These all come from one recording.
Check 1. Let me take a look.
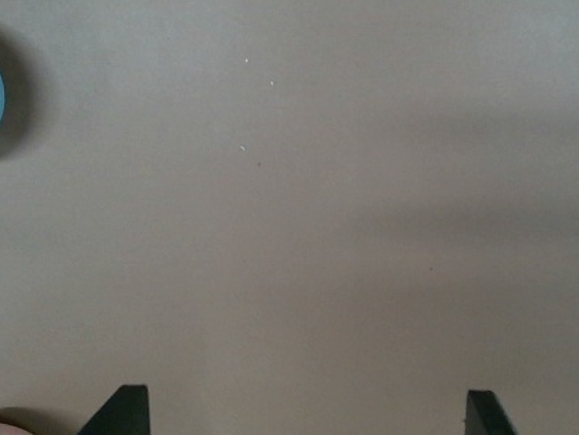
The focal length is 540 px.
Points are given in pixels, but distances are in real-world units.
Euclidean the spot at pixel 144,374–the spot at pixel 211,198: 22 centimetres
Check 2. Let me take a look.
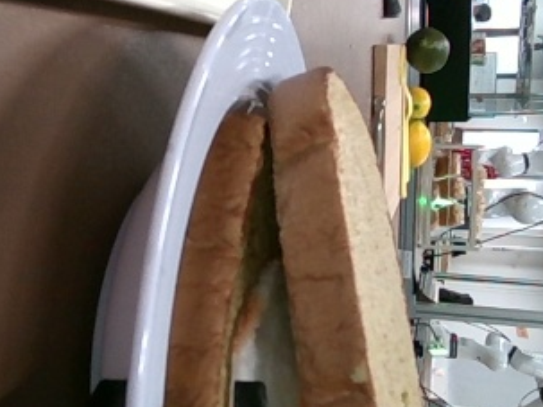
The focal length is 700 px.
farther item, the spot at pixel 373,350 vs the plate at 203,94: the spot at pixel 373,350
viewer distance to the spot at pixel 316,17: 48 centimetres
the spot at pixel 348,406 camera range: 18 centimetres
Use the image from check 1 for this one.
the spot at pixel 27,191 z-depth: 57 centimetres
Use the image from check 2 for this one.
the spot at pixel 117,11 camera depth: 19 centimetres
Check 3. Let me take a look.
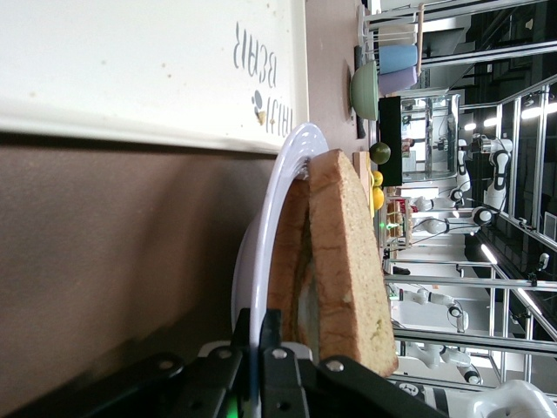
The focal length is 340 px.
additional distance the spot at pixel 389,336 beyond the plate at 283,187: 5 centimetres
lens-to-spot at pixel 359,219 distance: 21 centimetres
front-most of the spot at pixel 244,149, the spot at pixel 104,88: the spot at pixel 104,88
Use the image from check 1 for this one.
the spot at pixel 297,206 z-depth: 56 centimetres
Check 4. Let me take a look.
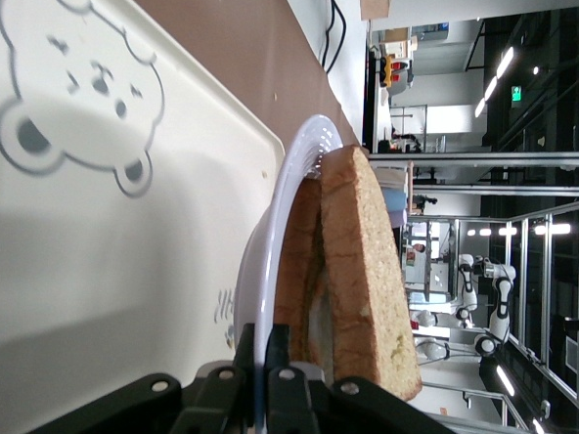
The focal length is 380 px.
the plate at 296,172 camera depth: 18 centimetres
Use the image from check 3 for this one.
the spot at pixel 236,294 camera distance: 17 centimetres
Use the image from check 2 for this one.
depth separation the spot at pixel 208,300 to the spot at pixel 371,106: 64 centimetres
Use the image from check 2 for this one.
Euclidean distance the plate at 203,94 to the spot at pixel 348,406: 9 centimetres
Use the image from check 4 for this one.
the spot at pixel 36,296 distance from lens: 18 centimetres
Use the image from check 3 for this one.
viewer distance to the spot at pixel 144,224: 14 centimetres
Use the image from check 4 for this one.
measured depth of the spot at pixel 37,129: 18 centimetres
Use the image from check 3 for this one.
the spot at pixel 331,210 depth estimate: 18 centimetres
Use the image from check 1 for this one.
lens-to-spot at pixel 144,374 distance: 62 centimetres
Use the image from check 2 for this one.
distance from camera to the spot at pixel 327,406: 18 centimetres
